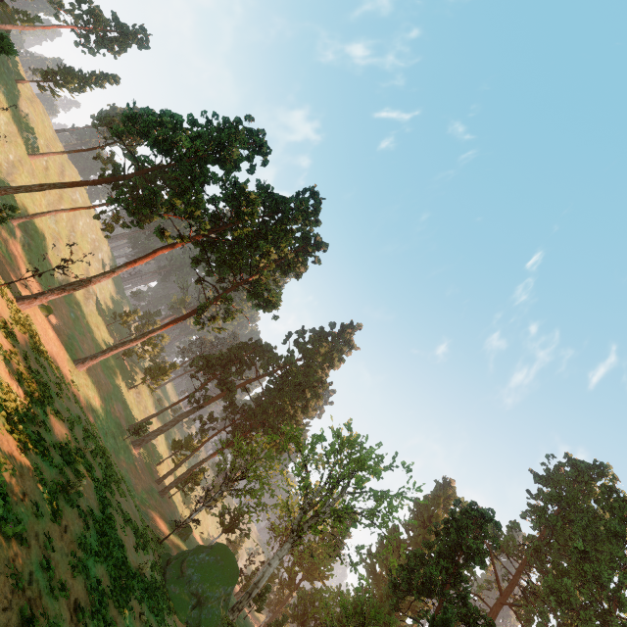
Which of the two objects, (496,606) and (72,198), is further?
(72,198)

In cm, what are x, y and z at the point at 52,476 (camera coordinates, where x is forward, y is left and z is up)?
(1442, 1201, -750)

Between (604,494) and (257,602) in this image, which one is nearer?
(257,602)

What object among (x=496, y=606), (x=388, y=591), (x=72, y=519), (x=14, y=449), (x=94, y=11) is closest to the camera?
(x=14, y=449)

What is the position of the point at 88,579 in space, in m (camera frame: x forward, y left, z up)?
(12.77, 9.16, -10.84)

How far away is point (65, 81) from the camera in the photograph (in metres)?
56.4

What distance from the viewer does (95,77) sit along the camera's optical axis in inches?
2335

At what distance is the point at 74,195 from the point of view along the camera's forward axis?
64.5m

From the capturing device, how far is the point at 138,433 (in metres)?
40.0

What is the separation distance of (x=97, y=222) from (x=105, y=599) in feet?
264

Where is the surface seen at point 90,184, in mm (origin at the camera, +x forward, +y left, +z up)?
(30703, 21828, 12617)

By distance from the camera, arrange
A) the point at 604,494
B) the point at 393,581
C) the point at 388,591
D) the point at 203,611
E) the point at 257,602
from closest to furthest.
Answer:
the point at 203,611
the point at 393,581
the point at 257,602
the point at 388,591
the point at 604,494

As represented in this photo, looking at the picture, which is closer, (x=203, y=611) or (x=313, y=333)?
(x=203, y=611)

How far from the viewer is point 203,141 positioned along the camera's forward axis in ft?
113

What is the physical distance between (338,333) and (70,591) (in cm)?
5262

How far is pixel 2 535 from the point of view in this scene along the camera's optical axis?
909 cm

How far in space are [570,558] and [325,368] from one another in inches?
1682

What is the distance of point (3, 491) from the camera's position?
10164 mm

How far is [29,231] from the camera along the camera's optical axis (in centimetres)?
4234

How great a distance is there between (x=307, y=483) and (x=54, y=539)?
2538cm

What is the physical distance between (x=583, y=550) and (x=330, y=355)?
40.1 metres

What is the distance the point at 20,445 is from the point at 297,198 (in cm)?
3873

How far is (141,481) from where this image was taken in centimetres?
3894
